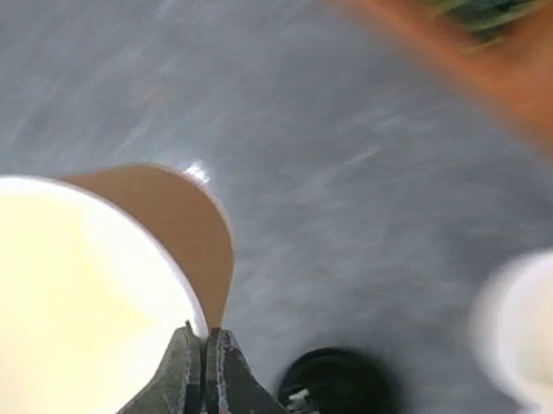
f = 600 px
Q1. Camera-to-point (399, 385) range? Report lengths in cm.
A1. 42.8

Q2. Camera-to-point (552, 197) range? Report lengths in cm.
A2. 43.4

Q3. Camera-to-point (147, 311) range? Report lengths in cm.
A3. 21.9

Q4. Camera-to-point (221, 354) range? Report lengths in cm.
A4. 12.3

Q5. Camera-to-point (8, 376) range? Report lengths in cm.
A5. 17.0

